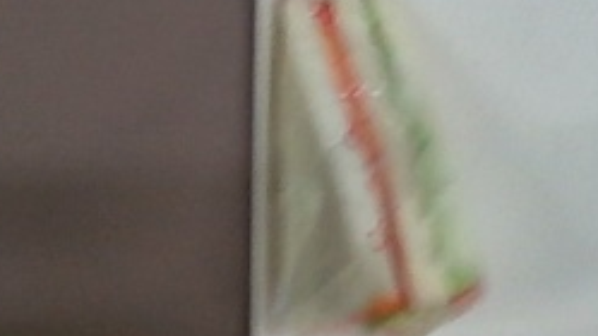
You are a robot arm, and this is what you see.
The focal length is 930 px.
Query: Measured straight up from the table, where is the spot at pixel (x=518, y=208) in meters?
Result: 0.000 metres
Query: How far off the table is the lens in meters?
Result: 0.400 metres
